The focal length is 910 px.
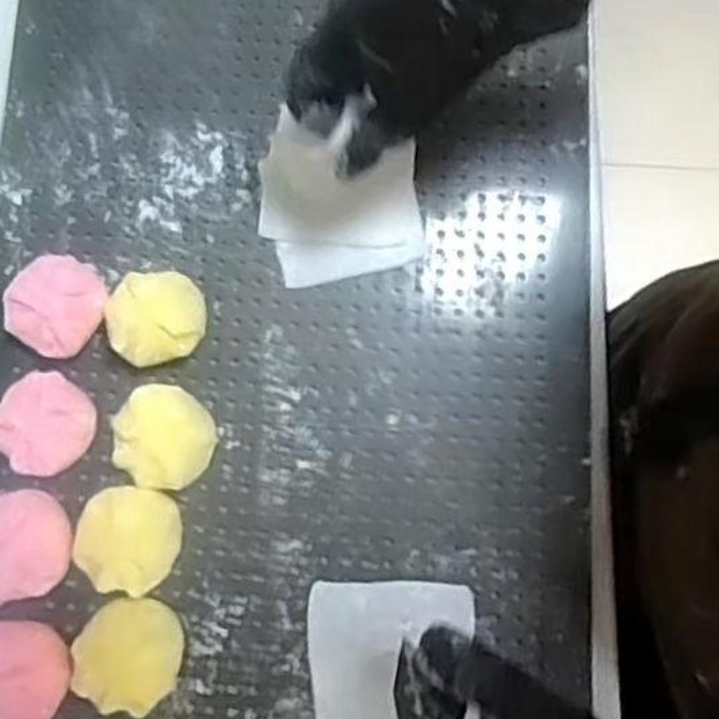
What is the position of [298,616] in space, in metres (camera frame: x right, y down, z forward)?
(-0.039, 0.155, 0.581)

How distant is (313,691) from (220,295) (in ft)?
0.809

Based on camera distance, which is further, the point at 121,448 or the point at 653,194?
the point at 653,194

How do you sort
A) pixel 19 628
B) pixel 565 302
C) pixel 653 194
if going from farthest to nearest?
pixel 653 194, pixel 565 302, pixel 19 628

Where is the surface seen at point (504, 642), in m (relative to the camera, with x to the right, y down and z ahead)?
(0.085, 0.167, 0.585)

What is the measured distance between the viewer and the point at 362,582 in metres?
0.582

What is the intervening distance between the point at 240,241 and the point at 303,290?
0.054 m

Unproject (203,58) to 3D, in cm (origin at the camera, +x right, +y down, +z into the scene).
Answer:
(-10.8, -20.9, 60.3)

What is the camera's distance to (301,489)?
0.588m

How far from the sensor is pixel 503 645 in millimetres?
584

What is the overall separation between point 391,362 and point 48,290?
223mm

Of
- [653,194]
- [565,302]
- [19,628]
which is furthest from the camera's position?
[653,194]

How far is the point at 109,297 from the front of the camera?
0.567 meters

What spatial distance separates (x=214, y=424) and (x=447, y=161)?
23.2 centimetres

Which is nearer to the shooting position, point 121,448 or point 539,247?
point 121,448

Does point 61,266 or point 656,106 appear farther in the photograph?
point 656,106

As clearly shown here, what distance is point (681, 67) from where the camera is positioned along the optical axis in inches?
58.72

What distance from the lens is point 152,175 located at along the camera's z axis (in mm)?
593

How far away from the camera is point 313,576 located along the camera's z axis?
0.582 metres

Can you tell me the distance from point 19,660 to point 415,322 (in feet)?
1.017

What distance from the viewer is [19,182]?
586 mm

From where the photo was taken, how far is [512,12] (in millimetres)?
411

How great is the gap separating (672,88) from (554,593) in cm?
117.1
